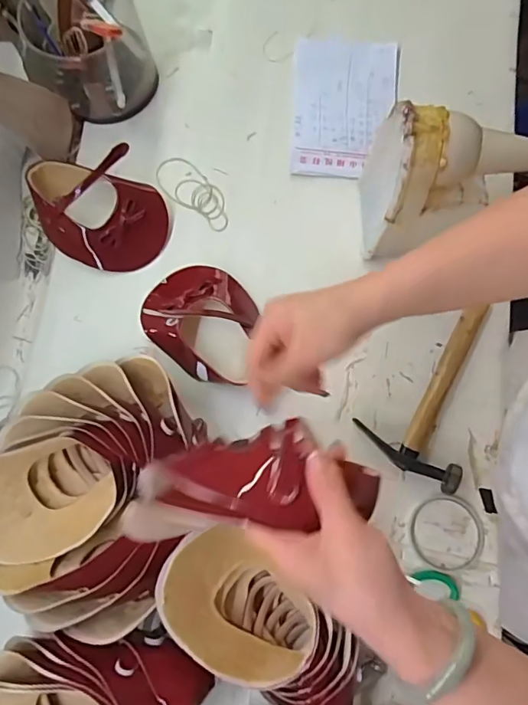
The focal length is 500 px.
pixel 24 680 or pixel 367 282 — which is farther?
pixel 24 680

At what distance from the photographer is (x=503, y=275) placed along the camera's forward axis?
38.8 centimetres

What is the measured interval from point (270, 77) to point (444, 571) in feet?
2.316

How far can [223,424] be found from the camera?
2.047 ft

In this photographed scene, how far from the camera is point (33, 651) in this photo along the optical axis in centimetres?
49.7

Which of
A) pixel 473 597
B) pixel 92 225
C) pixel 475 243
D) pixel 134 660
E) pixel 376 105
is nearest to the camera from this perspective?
pixel 475 243

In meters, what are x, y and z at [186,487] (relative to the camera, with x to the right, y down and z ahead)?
(-0.057, 0.099, 0.366)

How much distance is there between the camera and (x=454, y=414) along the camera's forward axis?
2.057ft

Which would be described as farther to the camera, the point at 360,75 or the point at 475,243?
the point at 360,75

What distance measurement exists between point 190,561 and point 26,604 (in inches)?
6.70

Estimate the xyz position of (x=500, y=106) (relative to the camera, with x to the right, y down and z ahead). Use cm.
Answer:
(34.1, -35.5, 72.1)

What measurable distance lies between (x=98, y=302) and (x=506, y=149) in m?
0.504

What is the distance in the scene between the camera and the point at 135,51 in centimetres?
67.3

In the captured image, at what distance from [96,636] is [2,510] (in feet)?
0.564

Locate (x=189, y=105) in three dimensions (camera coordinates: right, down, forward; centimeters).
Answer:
(-10.7, -35.5, 71.7)

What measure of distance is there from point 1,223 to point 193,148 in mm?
283

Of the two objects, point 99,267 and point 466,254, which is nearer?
point 466,254

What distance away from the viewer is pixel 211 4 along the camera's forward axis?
2.439 feet

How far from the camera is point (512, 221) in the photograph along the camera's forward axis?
36.7 centimetres

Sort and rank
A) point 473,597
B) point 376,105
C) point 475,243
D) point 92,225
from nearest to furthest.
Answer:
1. point 475,243
2. point 473,597
3. point 92,225
4. point 376,105

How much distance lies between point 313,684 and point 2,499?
1.252 ft

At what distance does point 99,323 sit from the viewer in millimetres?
649

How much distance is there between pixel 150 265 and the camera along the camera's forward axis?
2.180ft
